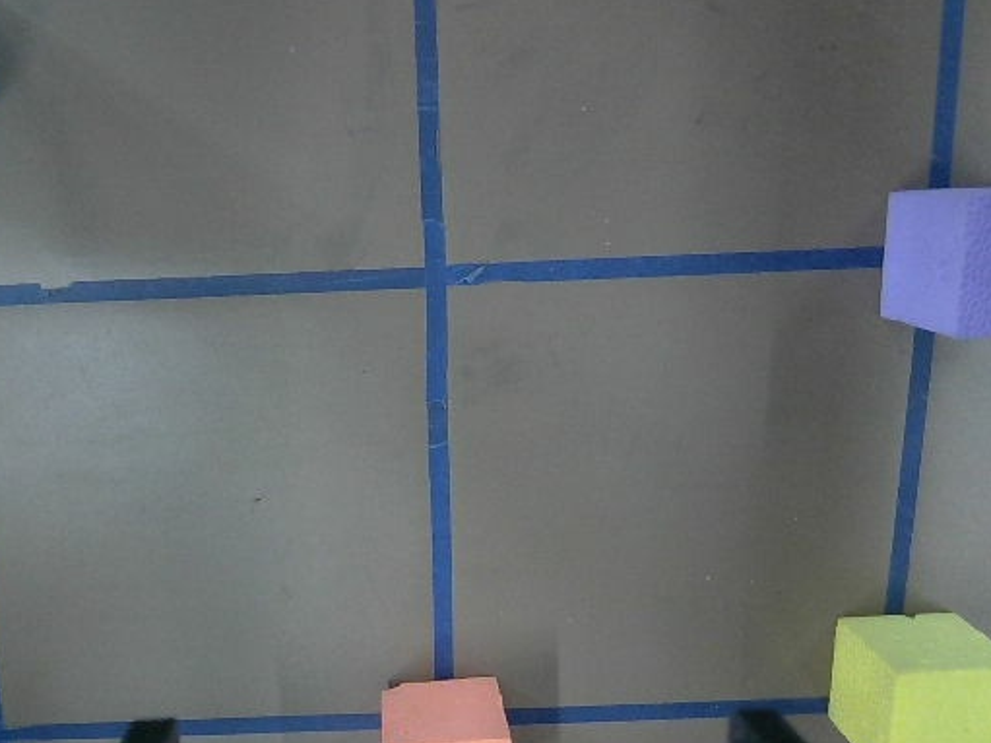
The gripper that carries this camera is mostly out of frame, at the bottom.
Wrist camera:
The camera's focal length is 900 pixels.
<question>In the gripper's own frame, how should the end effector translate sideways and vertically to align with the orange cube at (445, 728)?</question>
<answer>18 millimetres right, then 128 millimetres down</answer>
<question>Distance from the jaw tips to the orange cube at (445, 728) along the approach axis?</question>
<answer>Around 267 millimetres</answer>
